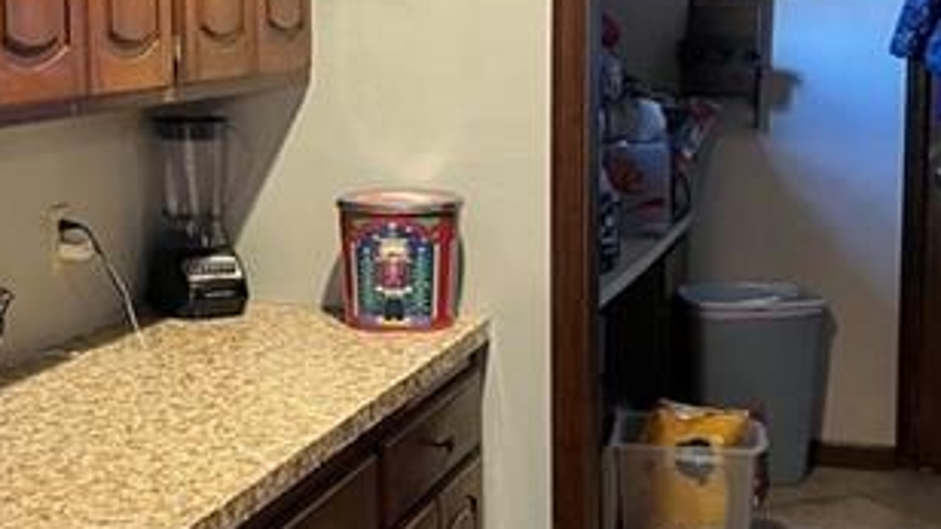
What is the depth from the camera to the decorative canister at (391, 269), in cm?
308.4
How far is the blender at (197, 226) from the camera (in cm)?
326.4
